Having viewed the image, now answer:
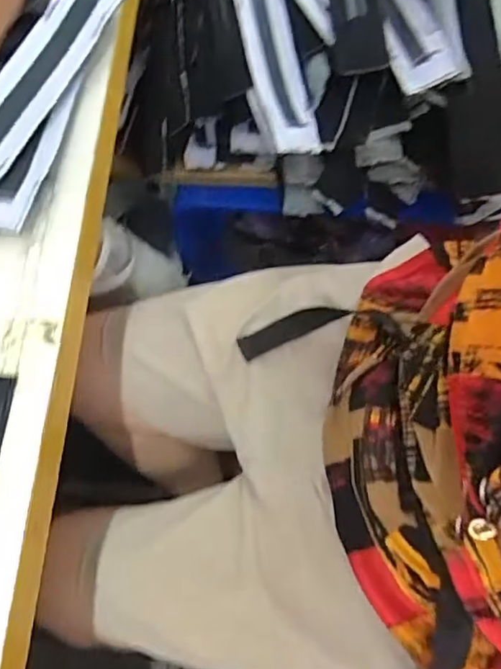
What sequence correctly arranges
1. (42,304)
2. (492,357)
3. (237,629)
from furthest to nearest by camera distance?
(237,629) > (42,304) > (492,357)

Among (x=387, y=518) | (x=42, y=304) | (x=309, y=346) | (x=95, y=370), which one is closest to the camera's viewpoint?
(x=42, y=304)

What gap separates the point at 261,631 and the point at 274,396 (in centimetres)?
18.4

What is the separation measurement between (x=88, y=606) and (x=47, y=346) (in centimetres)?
30.0

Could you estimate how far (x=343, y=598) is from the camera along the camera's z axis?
46.1 centimetres

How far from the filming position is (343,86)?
1.737ft

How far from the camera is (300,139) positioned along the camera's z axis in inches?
21.31

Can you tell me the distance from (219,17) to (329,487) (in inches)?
20.12

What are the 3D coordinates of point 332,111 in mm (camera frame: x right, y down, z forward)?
(80, -221, 546)

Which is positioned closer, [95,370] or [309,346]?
[309,346]

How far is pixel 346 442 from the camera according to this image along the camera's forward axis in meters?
0.479

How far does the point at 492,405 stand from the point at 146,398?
0.373 m

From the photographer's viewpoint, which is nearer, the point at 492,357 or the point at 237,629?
the point at 492,357

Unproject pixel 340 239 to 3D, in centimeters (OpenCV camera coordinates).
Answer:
(16.4, -18.1, 105.0)

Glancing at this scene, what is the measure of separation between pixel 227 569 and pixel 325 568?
0.078 m

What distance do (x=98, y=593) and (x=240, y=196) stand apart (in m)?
0.463

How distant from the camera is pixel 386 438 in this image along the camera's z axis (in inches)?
17.03

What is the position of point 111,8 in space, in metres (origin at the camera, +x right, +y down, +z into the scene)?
(-0.110, -0.258, 0.423)

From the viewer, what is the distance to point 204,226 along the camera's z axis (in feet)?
3.235

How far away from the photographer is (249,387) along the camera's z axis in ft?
1.790

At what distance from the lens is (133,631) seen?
51.4 cm

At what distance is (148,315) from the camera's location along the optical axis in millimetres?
580
